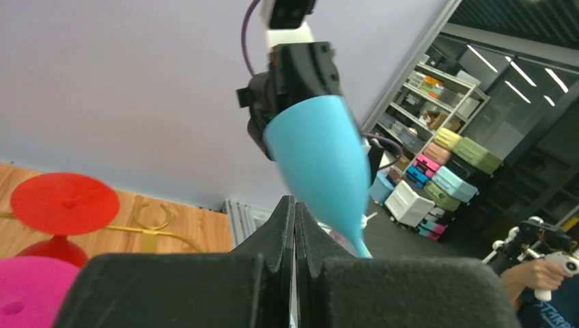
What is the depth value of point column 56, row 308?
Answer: approx. 7 inches
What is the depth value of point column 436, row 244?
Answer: approx. 161 inches
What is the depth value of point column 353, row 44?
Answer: approx. 31 inches
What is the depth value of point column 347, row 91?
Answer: approx. 33 inches
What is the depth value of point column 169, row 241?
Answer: approx. 28 inches
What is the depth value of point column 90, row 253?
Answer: approx. 23 inches
